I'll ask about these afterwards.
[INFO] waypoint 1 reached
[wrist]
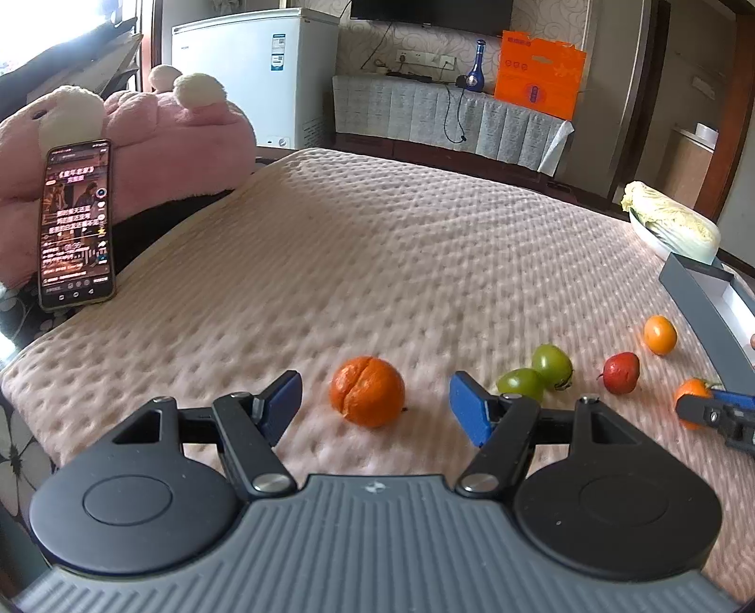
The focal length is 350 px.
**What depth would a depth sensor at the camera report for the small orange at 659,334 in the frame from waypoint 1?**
Looks like 23.8cm.

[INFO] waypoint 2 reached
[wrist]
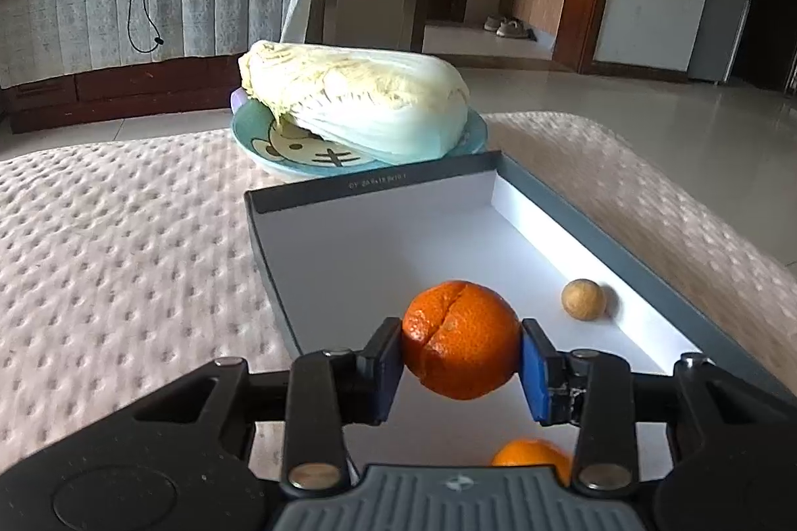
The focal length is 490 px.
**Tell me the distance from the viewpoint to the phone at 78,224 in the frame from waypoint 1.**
It's about 22.7cm away.

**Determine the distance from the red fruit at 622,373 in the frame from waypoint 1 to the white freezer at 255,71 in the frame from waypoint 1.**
About 186.6cm, straight-line.

